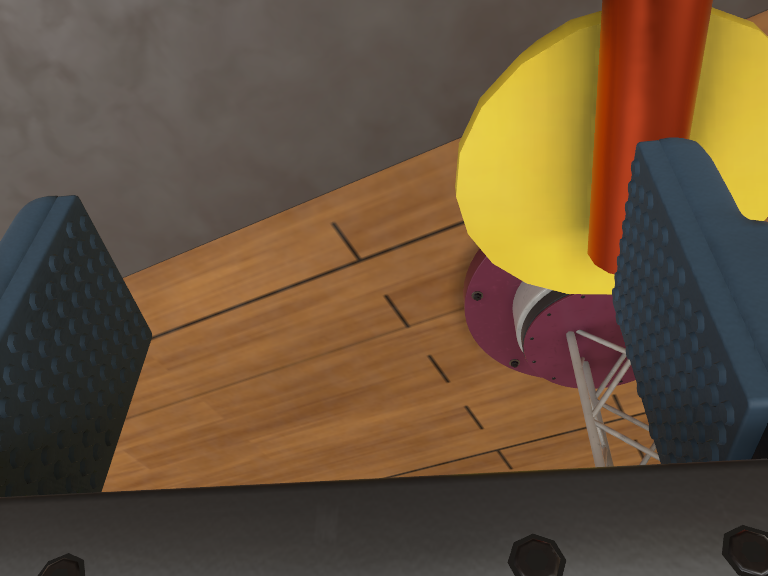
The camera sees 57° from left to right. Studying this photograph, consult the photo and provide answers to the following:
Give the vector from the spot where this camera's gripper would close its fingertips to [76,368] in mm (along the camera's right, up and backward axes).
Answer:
(-48, -21, 13)

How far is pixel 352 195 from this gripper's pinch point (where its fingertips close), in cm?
128.3

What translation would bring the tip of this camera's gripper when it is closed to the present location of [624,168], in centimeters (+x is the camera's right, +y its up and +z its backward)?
(6.6, 2.4, -5.0)

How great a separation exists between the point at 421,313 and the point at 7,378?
1549 millimetres

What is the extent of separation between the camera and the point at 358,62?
40.7cm

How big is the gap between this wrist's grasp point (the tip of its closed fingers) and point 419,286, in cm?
144.9

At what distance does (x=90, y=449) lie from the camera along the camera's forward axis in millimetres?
120

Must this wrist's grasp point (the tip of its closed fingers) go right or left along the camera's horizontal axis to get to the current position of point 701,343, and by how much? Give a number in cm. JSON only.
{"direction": "right", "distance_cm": 4.5}

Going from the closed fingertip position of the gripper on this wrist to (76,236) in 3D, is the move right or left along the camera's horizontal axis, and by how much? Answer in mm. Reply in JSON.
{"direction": "left", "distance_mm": 48}

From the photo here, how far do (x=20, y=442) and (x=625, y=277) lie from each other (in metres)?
0.10

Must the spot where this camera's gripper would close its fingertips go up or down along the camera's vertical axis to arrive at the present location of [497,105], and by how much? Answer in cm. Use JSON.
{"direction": "up", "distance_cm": 4.3}

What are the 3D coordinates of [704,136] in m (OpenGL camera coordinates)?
(0.090, 0.043, -0.197)

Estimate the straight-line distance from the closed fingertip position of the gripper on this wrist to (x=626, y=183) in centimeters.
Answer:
8.8

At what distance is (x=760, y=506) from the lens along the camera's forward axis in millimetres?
61

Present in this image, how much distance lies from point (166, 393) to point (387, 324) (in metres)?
0.66

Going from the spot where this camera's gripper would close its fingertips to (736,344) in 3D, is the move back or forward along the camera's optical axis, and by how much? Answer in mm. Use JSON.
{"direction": "back", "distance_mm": 49}

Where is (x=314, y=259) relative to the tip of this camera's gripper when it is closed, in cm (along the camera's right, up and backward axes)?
(-14.7, 5.5, -139.4)

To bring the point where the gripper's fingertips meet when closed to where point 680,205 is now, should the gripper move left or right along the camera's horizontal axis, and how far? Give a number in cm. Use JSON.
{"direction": "right", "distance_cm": 4.7}

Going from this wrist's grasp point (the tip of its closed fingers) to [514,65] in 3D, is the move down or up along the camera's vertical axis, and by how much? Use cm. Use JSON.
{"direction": "up", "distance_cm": 5.2}

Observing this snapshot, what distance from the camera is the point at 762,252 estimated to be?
3.59 inches
